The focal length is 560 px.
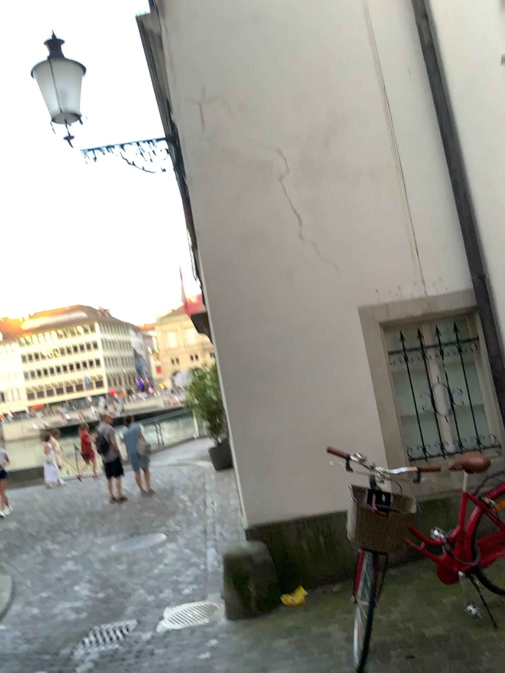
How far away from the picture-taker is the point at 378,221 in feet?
15.3

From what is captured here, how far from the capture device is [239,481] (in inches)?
180

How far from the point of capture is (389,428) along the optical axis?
4578 millimetres

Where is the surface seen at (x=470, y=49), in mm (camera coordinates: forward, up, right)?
(3867, 1922, 1511)

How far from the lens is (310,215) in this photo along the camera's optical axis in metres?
4.69

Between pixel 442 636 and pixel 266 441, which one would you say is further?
pixel 266 441

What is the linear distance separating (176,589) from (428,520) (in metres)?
2.20

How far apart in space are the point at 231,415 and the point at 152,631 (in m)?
1.71

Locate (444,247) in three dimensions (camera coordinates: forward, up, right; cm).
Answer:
(462, 67, 159)

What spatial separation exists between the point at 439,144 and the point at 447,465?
2.75 m

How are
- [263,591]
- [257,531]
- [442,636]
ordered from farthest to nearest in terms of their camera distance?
[257,531] > [263,591] > [442,636]

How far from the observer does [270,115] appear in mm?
4789

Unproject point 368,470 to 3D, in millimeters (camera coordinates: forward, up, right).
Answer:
(3084, -776, 642)

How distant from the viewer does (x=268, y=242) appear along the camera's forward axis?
468 cm

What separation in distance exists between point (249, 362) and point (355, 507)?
6.20 feet

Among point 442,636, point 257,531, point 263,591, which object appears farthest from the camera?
point 257,531

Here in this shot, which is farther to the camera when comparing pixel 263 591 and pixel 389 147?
pixel 389 147

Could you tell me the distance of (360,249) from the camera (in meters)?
4.65

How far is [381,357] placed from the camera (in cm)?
464

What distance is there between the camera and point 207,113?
4801 mm

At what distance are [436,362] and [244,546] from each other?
2.20 m

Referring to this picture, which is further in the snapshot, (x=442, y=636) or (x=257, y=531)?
(x=257, y=531)

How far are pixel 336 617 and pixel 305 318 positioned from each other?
7.22 feet
